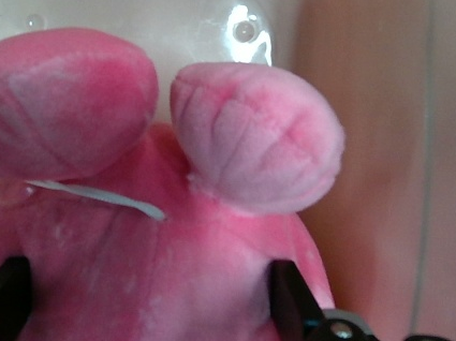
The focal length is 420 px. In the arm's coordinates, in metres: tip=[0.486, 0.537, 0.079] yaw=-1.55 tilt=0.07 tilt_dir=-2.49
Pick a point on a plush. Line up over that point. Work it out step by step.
Plush: pixel (150, 227)
Where the gripper would land: (155, 270)
Offset right in the picture ~ -0.001 m
Offset up in the picture ~ 0.024 m
Picture right, in the arm's axes = (cos(yaw), sin(yaw)) = (cos(-1.55), sin(-1.55)) = (0.021, -1.000)
Picture up, in the arm's axes = (-sin(yaw), cos(yaw)) = (1.000, 0.021)
Move = offset right * picture right + offset up * picture up = -0.001 * (0.021, -1.000) + 0.024 * (1.000, 0.021) = (0.024, 0.002) m
Goal = tip + move = (0.486, 0.537) + (0.024, 0.002) = (0.510, 0.539) m
Length of the move = sqrt(0.024**2 + 0.002**2) = 0.024 m
Lined up already (within 0.02 m)? 0.024 >= 0.02, so no
